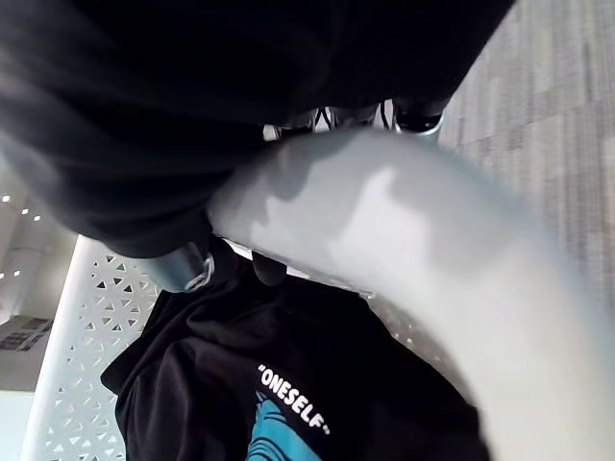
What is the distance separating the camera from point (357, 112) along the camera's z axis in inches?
2.96

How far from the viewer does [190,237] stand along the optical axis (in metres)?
0.078

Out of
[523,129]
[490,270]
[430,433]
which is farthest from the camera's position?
[523,129]

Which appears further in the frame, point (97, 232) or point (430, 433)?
point (430, 433)

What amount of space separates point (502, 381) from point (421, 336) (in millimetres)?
30

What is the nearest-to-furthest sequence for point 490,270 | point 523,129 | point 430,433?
point 490,270
point 430,433
point 523,129

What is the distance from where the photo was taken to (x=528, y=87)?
631 mm

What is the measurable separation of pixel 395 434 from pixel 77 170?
0.121 meters

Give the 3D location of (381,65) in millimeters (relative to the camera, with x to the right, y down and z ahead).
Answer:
(18, -36, 61)

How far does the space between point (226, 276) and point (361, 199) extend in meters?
0.066

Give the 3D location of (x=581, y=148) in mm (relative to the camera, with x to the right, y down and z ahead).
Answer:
(509, -171, 533)

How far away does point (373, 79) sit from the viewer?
6.4 centimetres

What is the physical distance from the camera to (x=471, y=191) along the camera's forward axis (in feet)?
0.208

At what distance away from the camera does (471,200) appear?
0.063 m

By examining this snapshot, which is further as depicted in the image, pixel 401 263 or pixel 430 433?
pixel 430 433

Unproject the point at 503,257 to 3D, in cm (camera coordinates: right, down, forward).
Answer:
(4.2, 0.3, 6.1)

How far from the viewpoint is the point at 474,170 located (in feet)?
0.219

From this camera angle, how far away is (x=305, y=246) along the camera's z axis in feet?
0.248

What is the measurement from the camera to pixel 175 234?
7.5 cm

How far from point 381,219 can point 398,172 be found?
0.011 meters

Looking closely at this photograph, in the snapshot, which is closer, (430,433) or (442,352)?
(442,352)

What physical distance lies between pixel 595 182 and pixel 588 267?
0.476ft

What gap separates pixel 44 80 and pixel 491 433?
11.3 centimetres
